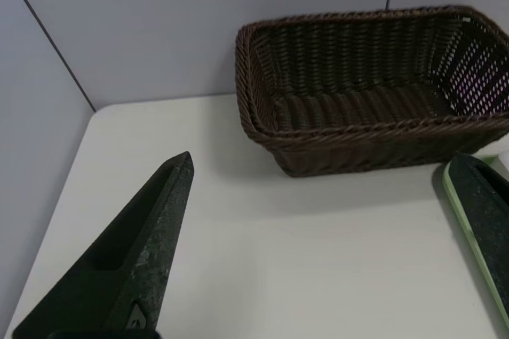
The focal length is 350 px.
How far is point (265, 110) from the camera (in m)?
0.396
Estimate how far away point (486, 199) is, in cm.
9.5
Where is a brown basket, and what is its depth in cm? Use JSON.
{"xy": [387, 88], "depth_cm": 47.1}
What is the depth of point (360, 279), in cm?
31.8
